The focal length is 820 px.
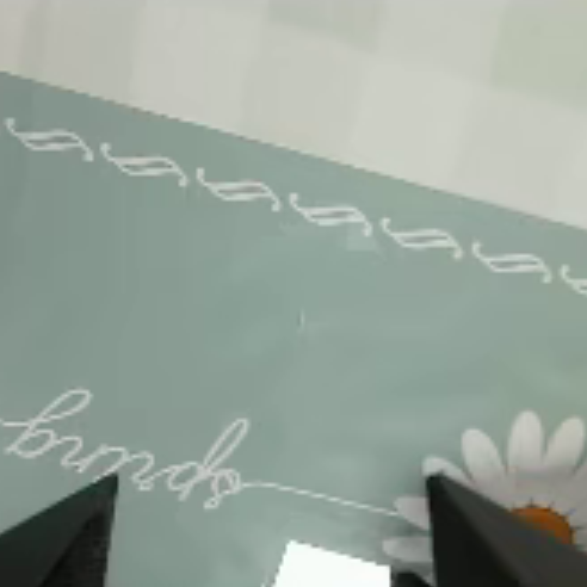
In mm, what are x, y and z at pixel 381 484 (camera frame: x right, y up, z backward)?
(38, -82, -349)

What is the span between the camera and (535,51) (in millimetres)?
298

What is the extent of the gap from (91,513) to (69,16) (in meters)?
0.193

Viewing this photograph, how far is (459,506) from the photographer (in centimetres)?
17.3

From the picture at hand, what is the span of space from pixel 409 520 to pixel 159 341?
13.4 cm

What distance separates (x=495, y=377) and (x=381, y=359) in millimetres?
48

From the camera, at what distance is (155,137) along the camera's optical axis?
0.305m

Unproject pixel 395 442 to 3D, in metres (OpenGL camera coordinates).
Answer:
(0.043, -0.062, -0.343)

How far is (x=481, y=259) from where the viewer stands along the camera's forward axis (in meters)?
0.321

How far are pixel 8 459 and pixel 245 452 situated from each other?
100mm

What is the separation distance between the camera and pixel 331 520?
0.353 m

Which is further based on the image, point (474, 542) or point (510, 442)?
point (510, 442)

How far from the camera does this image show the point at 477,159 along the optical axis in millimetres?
309

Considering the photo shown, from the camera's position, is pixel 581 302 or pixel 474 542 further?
pixel 581 302

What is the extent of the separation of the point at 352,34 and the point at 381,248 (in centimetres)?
7.9

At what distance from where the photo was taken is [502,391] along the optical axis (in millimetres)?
337

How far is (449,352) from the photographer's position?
1.089ft

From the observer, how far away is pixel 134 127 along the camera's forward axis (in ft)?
0.997

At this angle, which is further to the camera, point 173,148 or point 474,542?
point 173,148

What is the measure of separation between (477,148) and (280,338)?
104mm

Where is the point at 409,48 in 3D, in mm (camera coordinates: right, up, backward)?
(41, 87, -297)
